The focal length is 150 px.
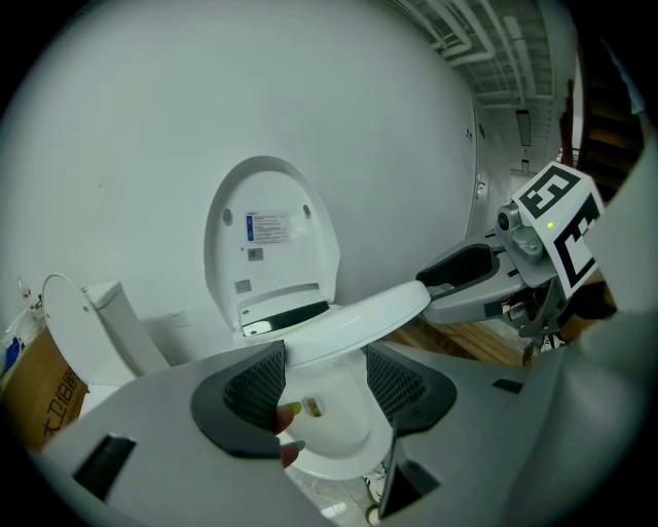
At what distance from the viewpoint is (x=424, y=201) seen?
3.080ft

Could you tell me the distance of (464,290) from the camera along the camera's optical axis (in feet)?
0.368

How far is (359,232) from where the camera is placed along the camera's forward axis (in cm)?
77.6

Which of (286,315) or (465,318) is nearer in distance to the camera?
(465,318)

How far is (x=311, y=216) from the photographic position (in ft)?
1.815

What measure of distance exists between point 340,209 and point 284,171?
0.986 feet

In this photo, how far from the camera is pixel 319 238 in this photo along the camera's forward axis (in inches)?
22.64

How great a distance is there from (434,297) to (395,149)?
91.1 centimetres

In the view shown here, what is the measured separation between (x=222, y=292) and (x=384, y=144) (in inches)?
38.06

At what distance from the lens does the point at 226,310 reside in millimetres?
430

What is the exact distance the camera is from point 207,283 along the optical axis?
1.136 ft

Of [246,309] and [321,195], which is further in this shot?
[321,195]

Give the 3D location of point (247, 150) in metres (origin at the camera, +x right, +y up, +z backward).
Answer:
(-0.284, 0.403, -0.439)

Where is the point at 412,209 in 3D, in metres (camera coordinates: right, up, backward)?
(0.554, 0.363, -0.909)

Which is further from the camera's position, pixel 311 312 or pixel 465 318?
pixel 311 312

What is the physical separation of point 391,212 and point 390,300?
85.0cm

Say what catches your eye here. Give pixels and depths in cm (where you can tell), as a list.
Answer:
- bowl (331,437)
- toilet seat (354,317): 10.1 cm
- upright lid (269,240): 49.4 cm

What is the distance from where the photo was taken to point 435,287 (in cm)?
17.9
